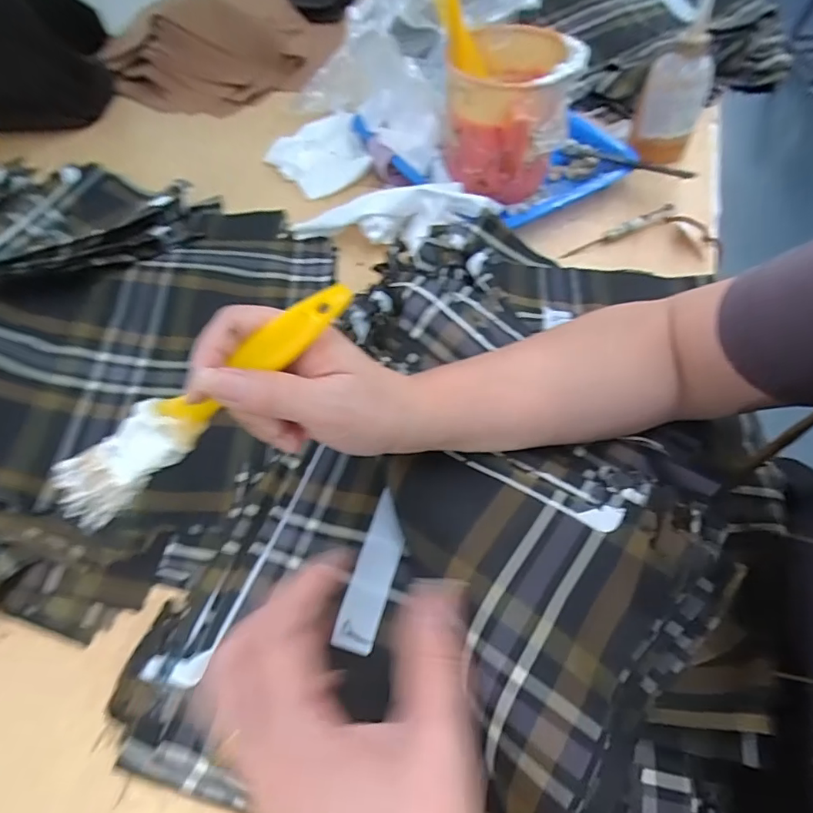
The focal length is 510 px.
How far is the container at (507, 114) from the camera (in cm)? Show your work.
Edges: (515, 24), (515, 204)
Physical size parallel to the image plane ~ 18.4 cm
Size in pixels = 204 - 24 = 180 px
Depth = focal length * physical size / size in pixels = 510 * 18.4 / 180 = 52.1 cm
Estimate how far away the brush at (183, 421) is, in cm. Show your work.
Edges: (60, 510), (351, 291)
Physical size parallel to the image plane ~ 17.2 cm
Size in pixels = sqrt((351 - 60)**2 + (510 - 291)**2) = 364 px
Depth = focal length * physical size / size in pixels = 510 * 17.2 / 364 = 24.1 cm
